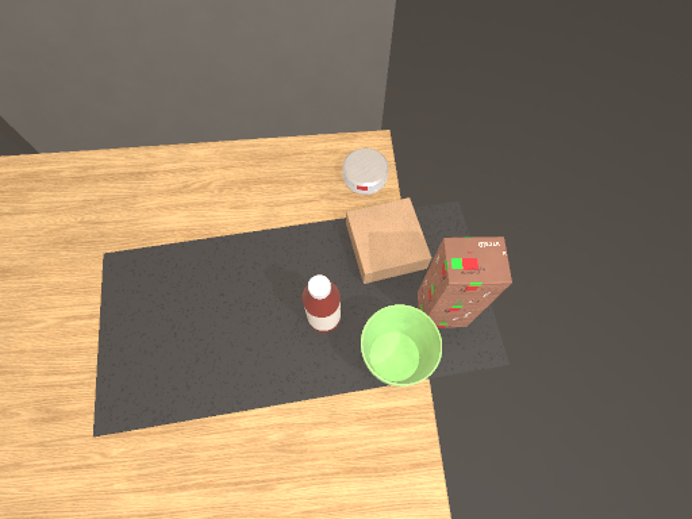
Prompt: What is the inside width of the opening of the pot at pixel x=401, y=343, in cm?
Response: 10.9

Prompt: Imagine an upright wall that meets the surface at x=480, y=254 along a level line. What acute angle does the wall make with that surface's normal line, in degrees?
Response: 0

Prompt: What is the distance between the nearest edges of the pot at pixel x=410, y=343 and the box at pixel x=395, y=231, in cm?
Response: 7.9

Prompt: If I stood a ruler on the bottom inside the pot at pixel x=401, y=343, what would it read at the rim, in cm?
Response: 9.2

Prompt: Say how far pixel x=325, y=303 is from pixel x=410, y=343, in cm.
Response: 18.2

